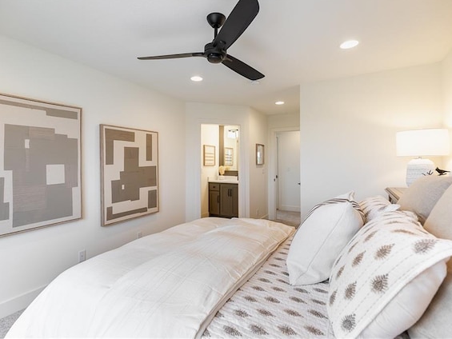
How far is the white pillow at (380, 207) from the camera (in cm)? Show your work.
Endpoints: (364, 220), (399, 205)
Physical size ~ 22.6 cm
Size in pixels = sqrt((399 - 364)**2 + (220 - 205)**2) = 38 px
Focal length ~ 240 px
Depth = focal length * physical size / size in pixels = 240 * 22.6 / 38 = 142.7 cm
